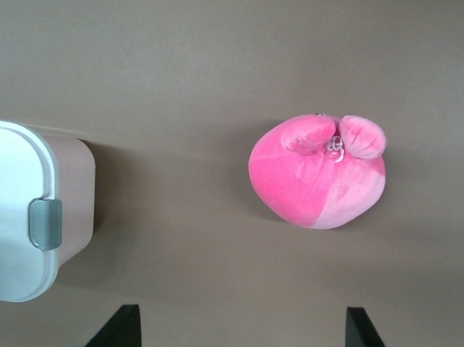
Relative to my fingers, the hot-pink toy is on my right.
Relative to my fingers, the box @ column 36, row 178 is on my left.
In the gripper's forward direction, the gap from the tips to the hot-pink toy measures ten inches.
